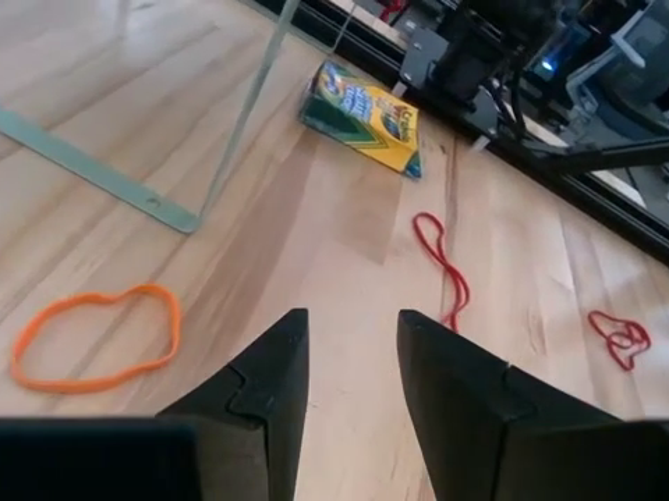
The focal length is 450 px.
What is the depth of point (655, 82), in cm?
269.8
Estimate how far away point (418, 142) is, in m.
0.438
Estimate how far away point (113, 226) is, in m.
0.226
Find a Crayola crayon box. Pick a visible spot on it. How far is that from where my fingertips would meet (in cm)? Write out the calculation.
Where the fingertips would meet: at (356, 333), depth ≈ 11.0 cm
Crayola crayon box: at (349, 110), depth ≈ 37.0 cm
Ahead = object depth - fingertip depth = 37.0 - 11.0 = 26.0 cm
Right of the fingertips ≈ 1.8 cm
Down from the fingertips ≈ -13.7 cm
Total distance = √(ahead² + right² + down²) = √(26.0² + 1.8² + (-13.7)²) = 29.4 cm
